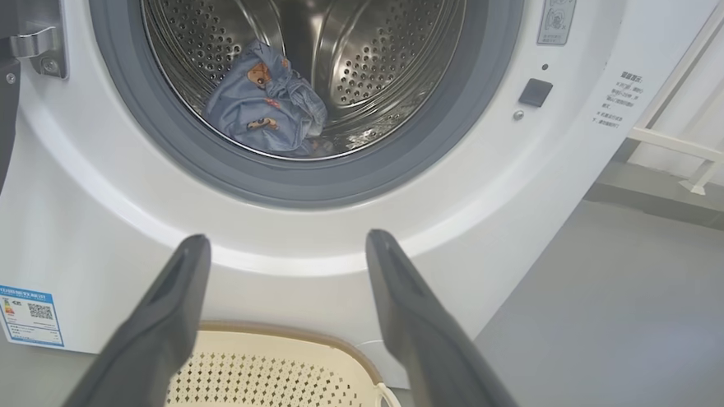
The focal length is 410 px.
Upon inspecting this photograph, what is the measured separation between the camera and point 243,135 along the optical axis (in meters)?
0.44

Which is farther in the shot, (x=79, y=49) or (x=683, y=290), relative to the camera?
(x=683, y=290)

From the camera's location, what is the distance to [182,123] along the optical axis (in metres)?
0.34

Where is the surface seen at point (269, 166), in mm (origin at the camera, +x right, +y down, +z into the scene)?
(-95, -37, 406)

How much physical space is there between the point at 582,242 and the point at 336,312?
0.86m

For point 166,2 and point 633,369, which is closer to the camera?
point 166,2

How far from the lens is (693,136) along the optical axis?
1.30 metres

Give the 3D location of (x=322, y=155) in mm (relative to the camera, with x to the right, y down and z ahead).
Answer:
(-42, -51, 432)

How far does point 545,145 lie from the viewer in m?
0.37

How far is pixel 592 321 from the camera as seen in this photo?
868 millimetres

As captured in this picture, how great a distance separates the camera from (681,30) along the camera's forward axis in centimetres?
31.7

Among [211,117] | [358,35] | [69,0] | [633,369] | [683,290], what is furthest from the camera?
[683,290]

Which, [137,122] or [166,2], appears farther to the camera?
[166,2]

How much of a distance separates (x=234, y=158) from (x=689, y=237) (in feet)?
4.71

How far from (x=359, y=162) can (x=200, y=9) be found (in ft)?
1.12

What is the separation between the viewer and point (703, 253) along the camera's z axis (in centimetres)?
124.9

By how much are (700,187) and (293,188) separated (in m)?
1.49

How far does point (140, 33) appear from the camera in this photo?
0.28m

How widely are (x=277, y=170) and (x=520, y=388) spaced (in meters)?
0.53

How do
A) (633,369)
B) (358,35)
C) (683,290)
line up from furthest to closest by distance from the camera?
(683,290), (633,369), (358,35)

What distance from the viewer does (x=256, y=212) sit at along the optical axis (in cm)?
39.2

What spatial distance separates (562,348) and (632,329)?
211 millimetres

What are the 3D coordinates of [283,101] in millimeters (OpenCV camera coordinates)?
(-90, -117, 453)
